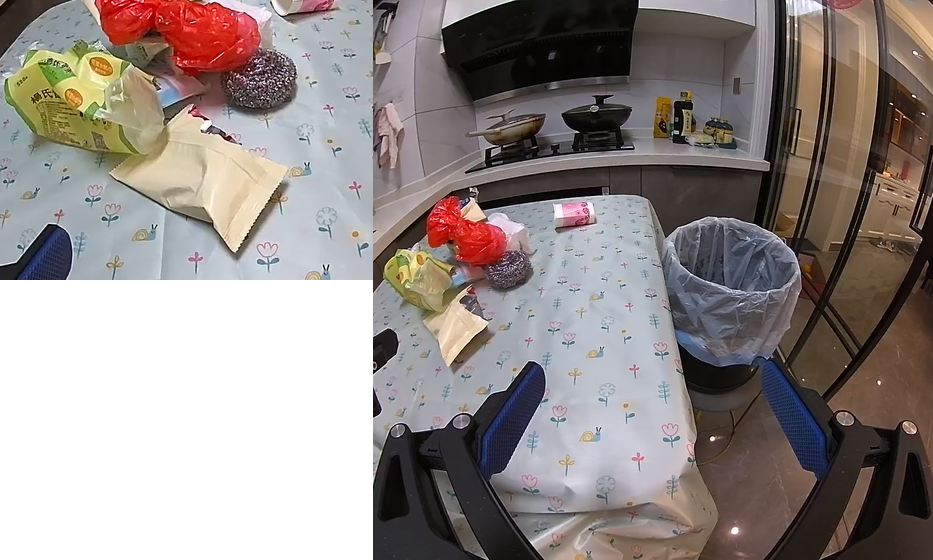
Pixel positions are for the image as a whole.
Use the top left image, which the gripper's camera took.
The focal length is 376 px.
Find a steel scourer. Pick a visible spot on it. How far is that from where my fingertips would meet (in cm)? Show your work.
Where the fingertips would meet: pixel (220, 211), depth ≈ 13.1 cm
Steel scourer: pixel (260, 79), depth ≈ 35.6 cm
Ahead = object depth − fingertip depth = 35.6 − 13.1 = 22.5 cm
Right of the fingertips ≈ 3.8 cm
Down from the fingertips ≈ -6.7 cm
Straight-line distance = √(ahead² + right² + down²) = √(22.5² + 3.8² + (-6.7)²) = 23.8 cm
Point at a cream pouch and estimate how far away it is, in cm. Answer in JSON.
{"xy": [202, 184], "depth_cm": 26.7}
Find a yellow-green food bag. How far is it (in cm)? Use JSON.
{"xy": [74, 99], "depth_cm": 28.5}
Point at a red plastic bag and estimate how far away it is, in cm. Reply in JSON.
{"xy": [184, 20], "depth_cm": 32.7}
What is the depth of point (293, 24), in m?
0.50
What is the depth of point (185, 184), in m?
0.28
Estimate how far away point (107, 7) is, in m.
0.33
